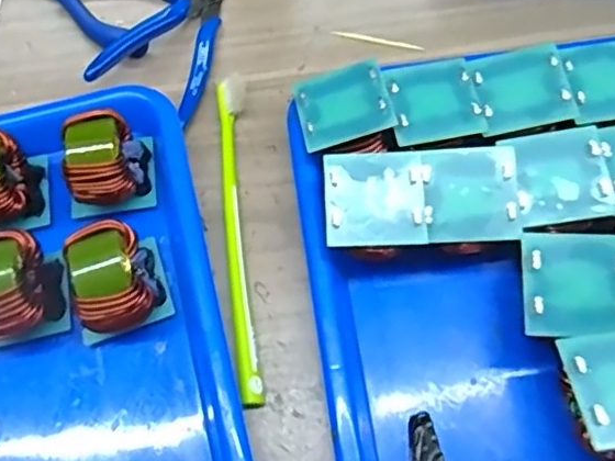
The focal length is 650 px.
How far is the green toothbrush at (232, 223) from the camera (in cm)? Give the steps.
Edges: (228, 77), (251, 407)
True size across the line of sight ≈ 18.1 cm
Apparent size = sqrt((251 - 228)^2 + (407 - 77)^2) = 331 px
Distance = focal length * true size / apparent size = 650 * 18.1 / 331 = 35.5 cm
